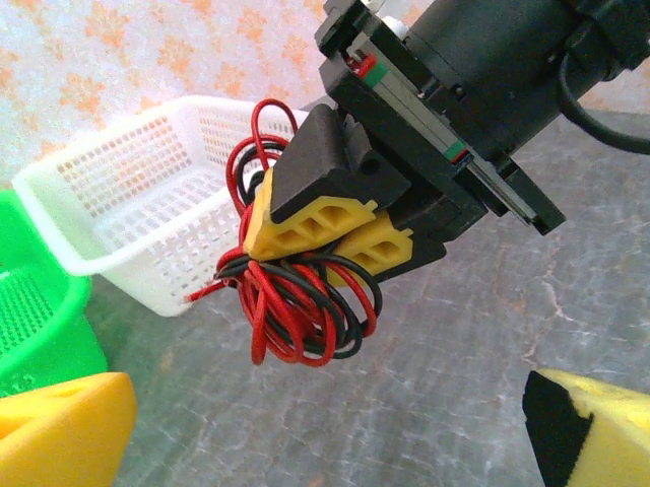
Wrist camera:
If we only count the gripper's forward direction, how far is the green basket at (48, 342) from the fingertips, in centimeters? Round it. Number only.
12
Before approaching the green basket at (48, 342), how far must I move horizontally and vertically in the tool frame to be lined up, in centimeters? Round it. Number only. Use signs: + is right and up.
[-17, -9]
